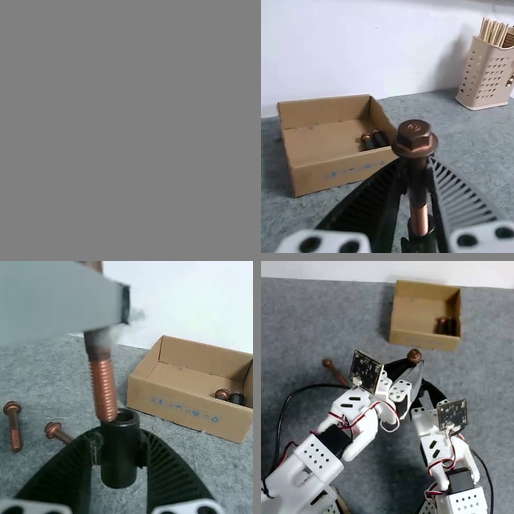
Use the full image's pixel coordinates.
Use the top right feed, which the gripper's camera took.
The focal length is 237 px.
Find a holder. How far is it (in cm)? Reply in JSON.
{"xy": [494, 73], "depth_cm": 53.6}
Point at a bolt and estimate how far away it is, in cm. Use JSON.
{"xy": [415, 137], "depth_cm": 10.3}
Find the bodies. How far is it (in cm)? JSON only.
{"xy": [380, 139], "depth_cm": 39.2}
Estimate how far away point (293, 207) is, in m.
0.286
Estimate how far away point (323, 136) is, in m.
0.395
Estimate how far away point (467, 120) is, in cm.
53.8
